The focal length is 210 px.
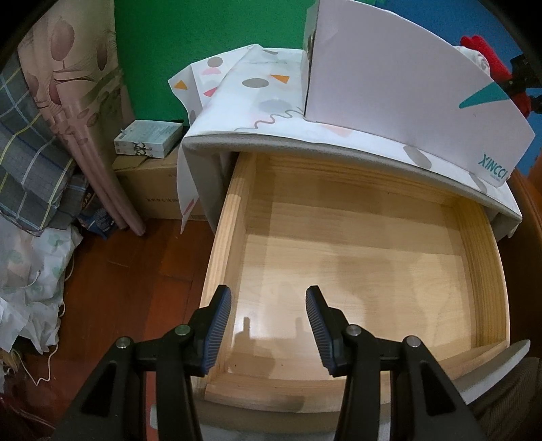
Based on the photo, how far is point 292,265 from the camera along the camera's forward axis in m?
0.244

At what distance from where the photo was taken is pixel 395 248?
256 mm

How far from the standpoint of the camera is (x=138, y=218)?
54.5 centimetres

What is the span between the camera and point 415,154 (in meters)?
0.146

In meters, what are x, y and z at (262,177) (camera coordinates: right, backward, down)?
(-0.008, -0.310, -0.085)

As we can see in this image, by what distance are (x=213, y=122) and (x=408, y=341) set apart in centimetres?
19.6

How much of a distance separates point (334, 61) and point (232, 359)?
0.279 metres

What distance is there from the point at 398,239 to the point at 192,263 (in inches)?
20.86

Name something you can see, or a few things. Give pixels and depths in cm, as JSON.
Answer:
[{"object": "small pack", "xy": [149, 137], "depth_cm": 46.4}, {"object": "cardboard box", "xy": [156, 190], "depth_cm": 51.9}, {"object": "wooden drawer", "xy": [234, 217], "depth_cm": 18.9}]

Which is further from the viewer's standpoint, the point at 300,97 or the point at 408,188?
the point at 408,188

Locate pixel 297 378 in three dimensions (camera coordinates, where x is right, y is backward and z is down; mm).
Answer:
(32, -180, 154)

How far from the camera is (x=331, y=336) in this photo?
0.073 m

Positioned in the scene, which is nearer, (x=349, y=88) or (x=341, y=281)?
(x=349, y=88)

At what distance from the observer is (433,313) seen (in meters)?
0.207

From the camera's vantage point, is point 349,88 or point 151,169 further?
point 151,169

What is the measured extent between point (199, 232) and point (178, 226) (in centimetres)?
7.9

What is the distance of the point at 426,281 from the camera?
0.231 m

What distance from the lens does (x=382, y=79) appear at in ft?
0.344
